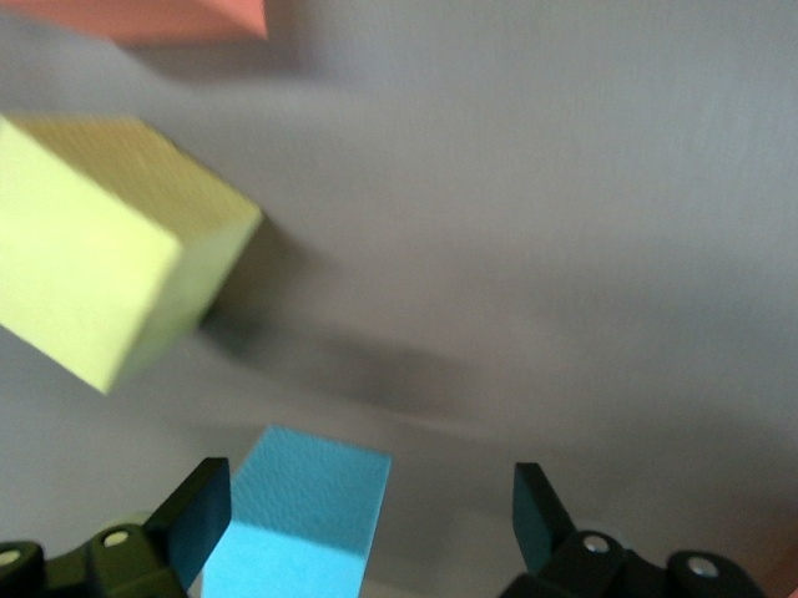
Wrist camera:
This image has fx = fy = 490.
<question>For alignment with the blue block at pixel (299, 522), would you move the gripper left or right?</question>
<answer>left</answer>
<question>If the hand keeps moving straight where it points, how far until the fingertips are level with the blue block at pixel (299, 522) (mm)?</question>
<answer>5</answer>
